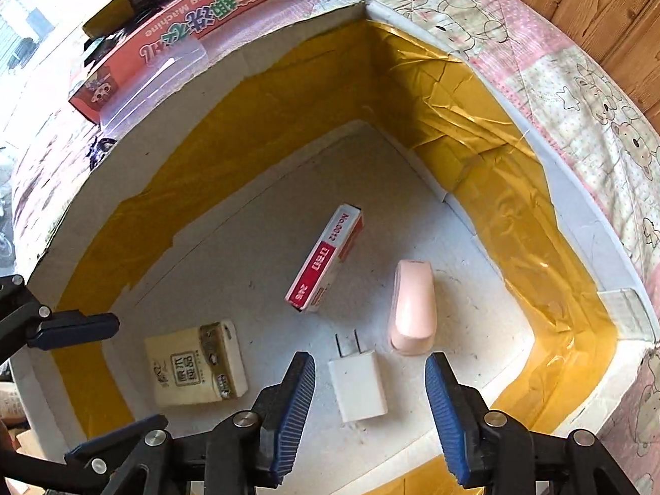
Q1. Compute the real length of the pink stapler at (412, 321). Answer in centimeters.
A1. 5.9 centimeters.

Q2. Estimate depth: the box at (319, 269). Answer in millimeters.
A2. 183 millimeters.

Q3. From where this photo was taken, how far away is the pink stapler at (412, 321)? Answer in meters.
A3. 0.174 meters.

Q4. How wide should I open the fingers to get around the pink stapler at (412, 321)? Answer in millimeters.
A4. 26 millimeters.

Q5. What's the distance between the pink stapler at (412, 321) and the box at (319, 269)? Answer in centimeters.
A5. 6.2 centimeters.

